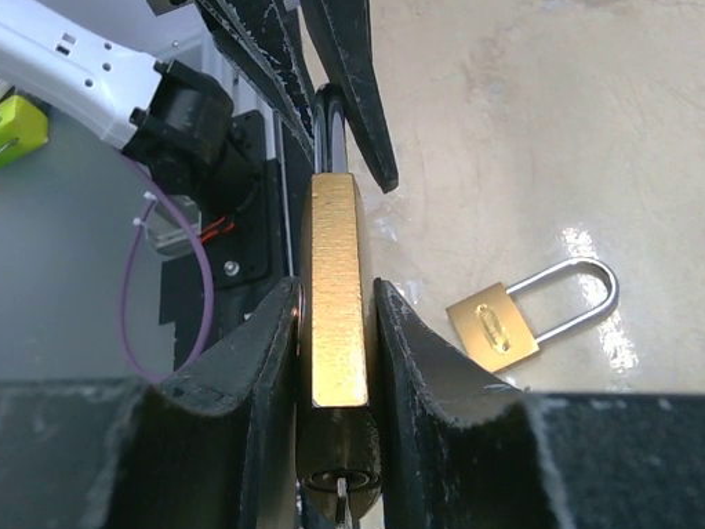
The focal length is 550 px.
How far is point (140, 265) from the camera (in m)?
0.54
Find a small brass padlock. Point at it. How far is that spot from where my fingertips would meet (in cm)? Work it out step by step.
Where the fingertips would meet: pixel (339, 290), depth ≈ 14.9 cm
Small brass padlock: pixel (489, 321), depth ≈ 37.9 cm
Ahead = object depth - fingertip depth = 37.9 - 14.9 = 23.0 cm
Right of the fingertips ≈ 10.2 cm
Down from the fingertips ≈ 4.9 cm
Straight-line distance = √(ahead² + right² + down²) = √(23.0² + 10.2² + 4.9²) = 25.6 cm
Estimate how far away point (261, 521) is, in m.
0.08
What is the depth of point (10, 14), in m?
0.36
